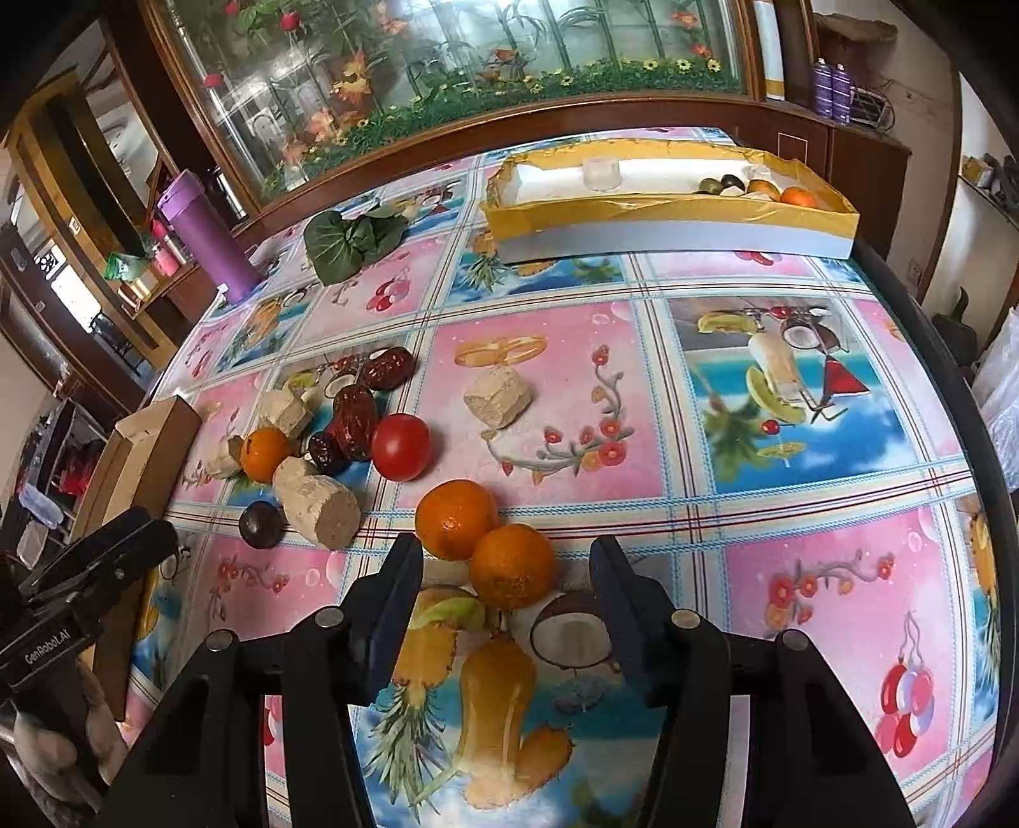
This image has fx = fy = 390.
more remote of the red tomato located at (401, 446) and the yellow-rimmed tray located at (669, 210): the yellow-rimmed tray
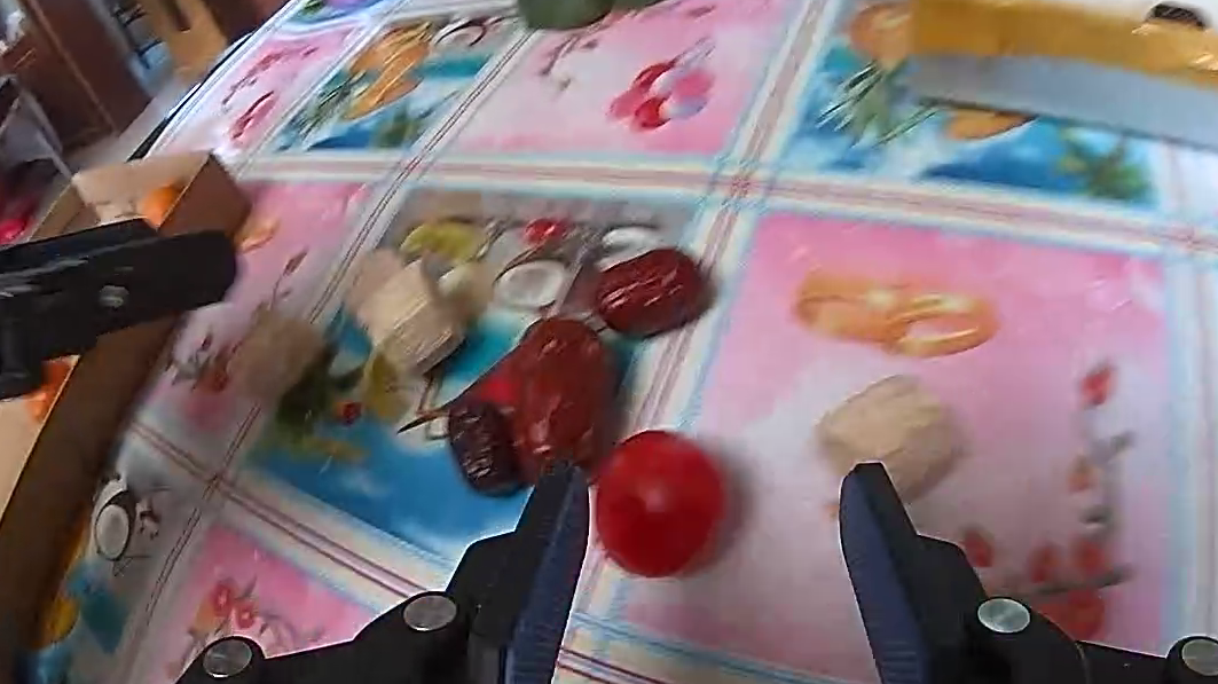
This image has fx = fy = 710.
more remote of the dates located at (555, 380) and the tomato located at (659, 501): the dates
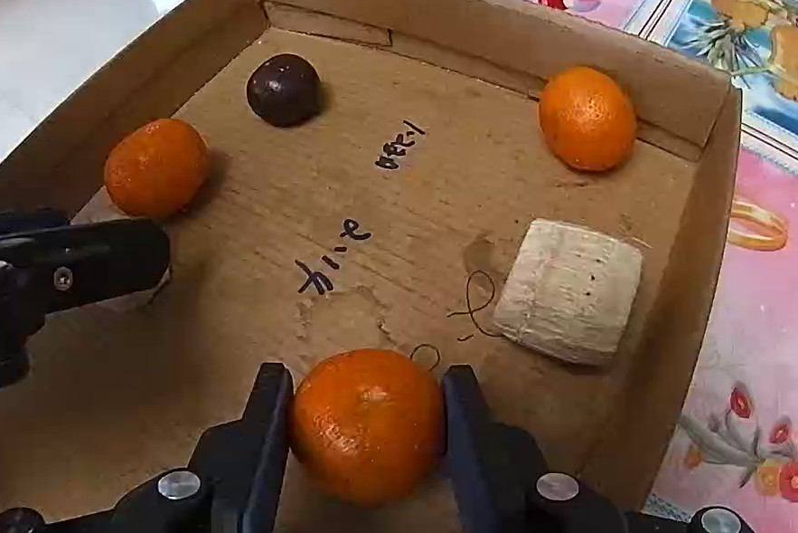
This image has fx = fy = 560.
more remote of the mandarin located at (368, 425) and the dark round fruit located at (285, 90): the dark round fruit
